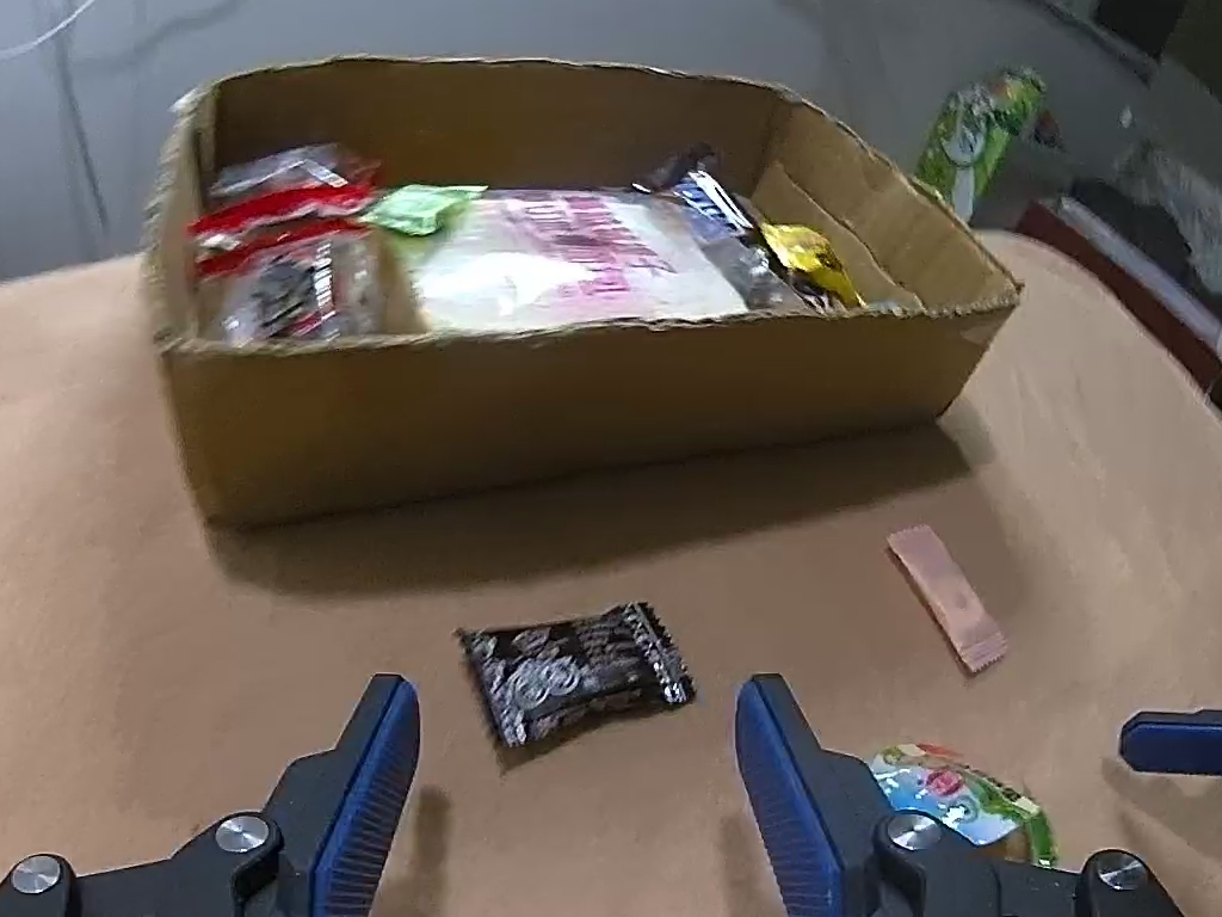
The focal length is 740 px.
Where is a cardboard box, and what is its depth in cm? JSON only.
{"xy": [569, 413], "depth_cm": 17.0}
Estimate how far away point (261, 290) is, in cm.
17.6
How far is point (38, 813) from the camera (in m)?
0.115
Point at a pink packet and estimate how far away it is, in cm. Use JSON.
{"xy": [945, 598], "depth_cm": 19.7}
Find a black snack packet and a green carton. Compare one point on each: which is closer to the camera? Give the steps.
Black snack packet: pixel (575, 682), depth: about 15.5 cm
Green carton: pixel (981, 127), depth: about 72.4 cm
Comparison: 15.5 < 72.4
Answer: black snack packet
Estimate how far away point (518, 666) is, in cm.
15.6
